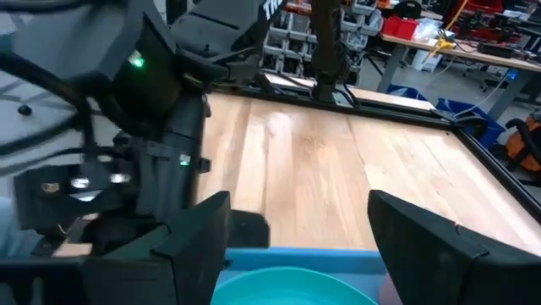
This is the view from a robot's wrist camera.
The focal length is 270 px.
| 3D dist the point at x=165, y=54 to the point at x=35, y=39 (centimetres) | 7.1 |
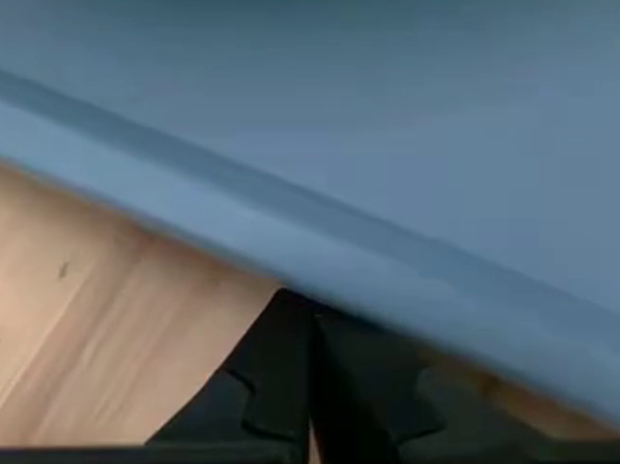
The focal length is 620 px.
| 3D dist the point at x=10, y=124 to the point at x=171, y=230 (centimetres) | 3.6 |
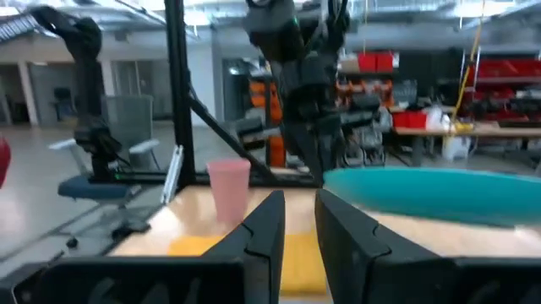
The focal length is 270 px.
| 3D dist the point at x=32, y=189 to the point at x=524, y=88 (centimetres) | 622.9 |
